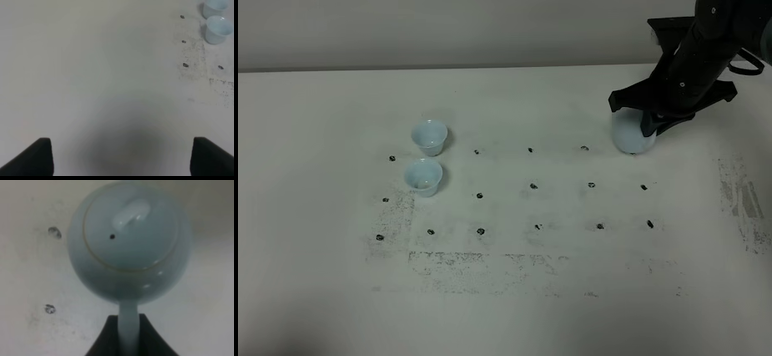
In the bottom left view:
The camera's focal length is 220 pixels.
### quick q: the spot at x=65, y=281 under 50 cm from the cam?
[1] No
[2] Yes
[2]

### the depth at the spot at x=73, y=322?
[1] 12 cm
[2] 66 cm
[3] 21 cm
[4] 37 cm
[3]

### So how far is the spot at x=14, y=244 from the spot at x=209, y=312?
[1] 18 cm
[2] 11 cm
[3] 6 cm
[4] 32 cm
[1]

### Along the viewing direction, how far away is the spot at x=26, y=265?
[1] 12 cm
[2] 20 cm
[2]

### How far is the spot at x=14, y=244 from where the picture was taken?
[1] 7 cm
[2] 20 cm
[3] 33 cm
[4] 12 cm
[2]

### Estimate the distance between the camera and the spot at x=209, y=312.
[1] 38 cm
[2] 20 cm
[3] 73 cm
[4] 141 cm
[2]

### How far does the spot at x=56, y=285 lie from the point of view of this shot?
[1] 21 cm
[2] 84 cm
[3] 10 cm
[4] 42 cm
[1]

